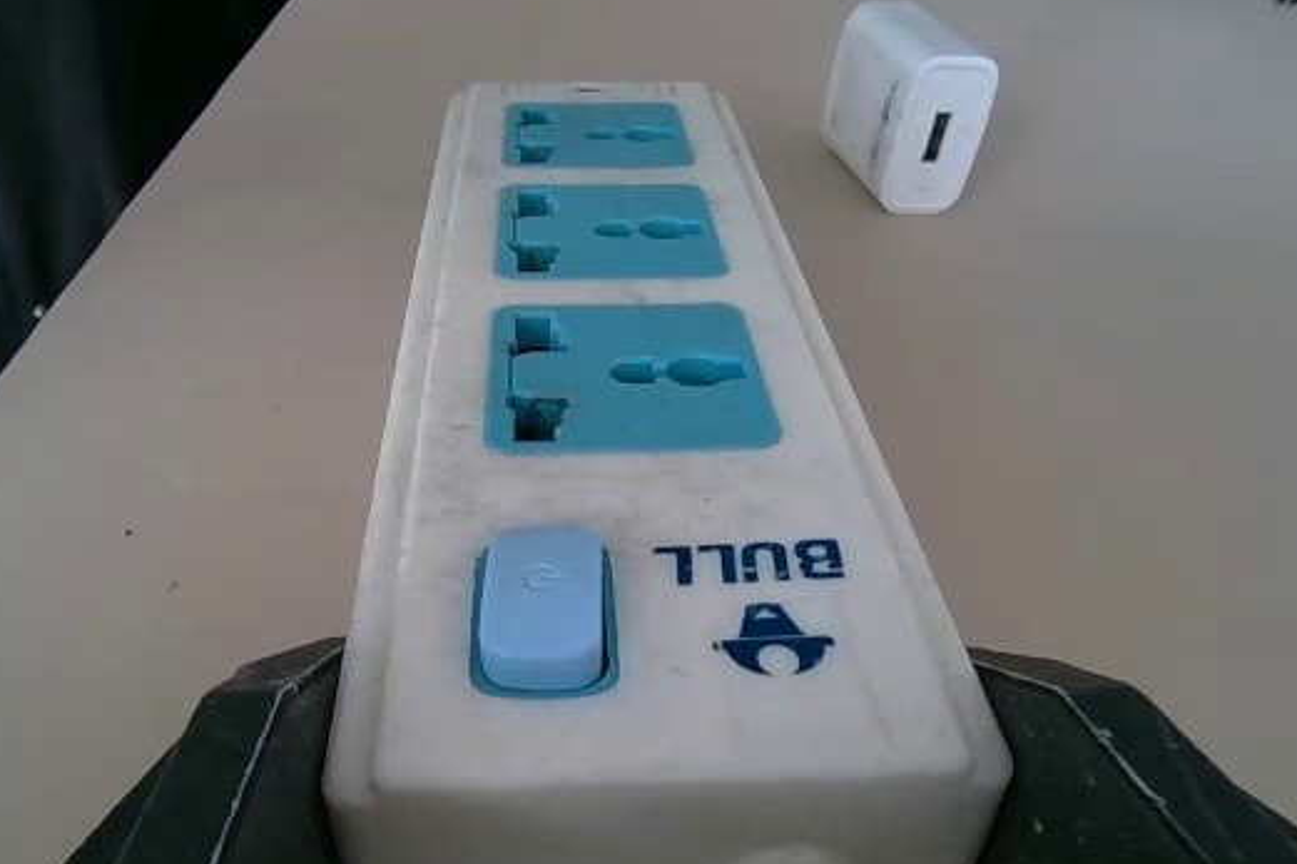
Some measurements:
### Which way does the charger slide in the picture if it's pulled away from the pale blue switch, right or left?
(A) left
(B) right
B

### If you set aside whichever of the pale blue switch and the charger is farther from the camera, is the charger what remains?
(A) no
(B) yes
A

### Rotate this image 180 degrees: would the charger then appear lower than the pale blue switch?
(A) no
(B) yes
B

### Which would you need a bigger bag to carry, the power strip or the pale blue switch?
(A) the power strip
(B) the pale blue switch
A

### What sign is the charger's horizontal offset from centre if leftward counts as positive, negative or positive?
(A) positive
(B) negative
B

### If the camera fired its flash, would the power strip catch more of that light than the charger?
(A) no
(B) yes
B

